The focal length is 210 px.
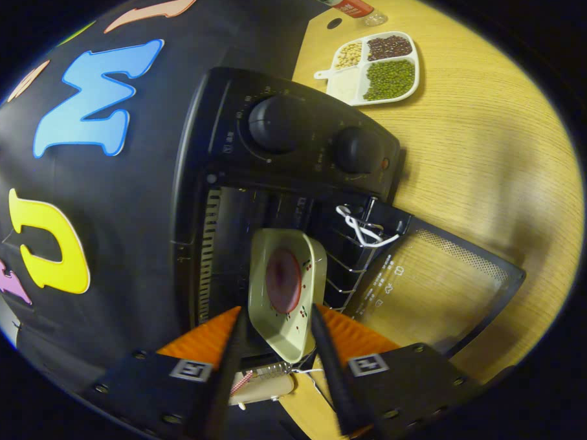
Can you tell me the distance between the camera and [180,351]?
7.2cm

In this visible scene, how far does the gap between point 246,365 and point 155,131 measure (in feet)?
1.539

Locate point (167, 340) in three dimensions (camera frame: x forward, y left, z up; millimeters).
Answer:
(484, 403, -458)

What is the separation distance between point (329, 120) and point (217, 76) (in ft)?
0.247

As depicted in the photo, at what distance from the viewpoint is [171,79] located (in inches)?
10.68

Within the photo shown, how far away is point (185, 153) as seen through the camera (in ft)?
0.298

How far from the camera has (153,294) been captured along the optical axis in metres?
0.447

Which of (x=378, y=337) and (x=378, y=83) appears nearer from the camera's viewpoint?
(x=378, y=337)

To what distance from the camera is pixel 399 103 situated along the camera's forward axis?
0.171 metres

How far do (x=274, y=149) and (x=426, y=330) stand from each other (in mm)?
198

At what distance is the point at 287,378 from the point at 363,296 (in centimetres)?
28.9

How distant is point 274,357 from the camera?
0.670 feet

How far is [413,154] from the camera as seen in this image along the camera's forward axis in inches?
6.64

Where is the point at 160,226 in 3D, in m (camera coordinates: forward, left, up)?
(0.394, 0.295, -0.017)

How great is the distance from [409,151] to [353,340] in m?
0.187

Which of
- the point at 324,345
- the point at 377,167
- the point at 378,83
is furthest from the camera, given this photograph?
the point at 378,83

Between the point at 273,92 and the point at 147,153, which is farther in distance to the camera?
the point at 147,153

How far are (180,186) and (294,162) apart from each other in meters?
0.067

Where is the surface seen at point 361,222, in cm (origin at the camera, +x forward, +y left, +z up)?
(15.2, -5.2, -0.2)

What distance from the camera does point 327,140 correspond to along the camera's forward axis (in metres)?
0.124

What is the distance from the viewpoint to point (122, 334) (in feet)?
1.302

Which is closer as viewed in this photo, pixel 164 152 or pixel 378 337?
pixel 378 337

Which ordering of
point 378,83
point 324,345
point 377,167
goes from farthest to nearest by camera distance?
point 378,83
point 377,167
point 324,345
